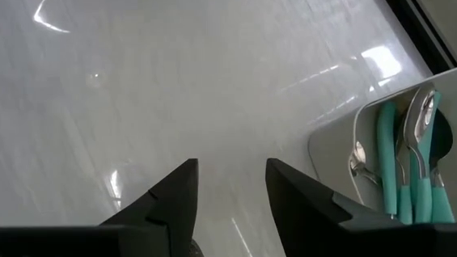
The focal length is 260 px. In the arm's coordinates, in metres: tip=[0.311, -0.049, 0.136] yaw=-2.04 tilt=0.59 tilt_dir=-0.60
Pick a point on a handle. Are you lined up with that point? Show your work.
Handle: pixel (442, 211)
Where the gripper would land: (212, 182)
Gap right in the image ≈ 0.208 m
Gap up in the image ≈ -0.025 m
Image right, in the arm's axes = (cos(yaw), sin(yaw)) = (cos(-2.04), sin(-2.04)) = (-0.452, -0.892)
Image up, in the arm's axes = (-sin(yaw), cos(yaw)) = (0.892, -0.452)
Move = gap right · image right + gap up · image up = 0.208 · (-0.452, -0.892) + (-0.025) · (0.892, -0.452) = (-0.116, -0.174) m
Goal = tip + move = (0.311, -0.049) + (-0.116, -0.174) = (0.195, -0.223) m
Distance to move = √((-0.116)² + (-0.174)²) = 0.209 m
Lined up (within 0.02 m)? 0.209 ≥ 0.02, so no
